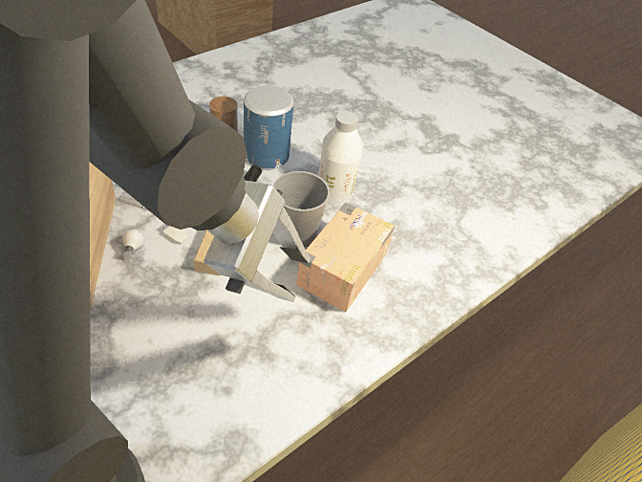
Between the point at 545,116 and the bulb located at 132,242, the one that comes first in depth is the bulb located at 132,242.
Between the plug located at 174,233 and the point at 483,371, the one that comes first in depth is the plug located at 174,233.
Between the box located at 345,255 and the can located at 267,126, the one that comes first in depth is the box.
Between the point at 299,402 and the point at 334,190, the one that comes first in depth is the point at 299,402.
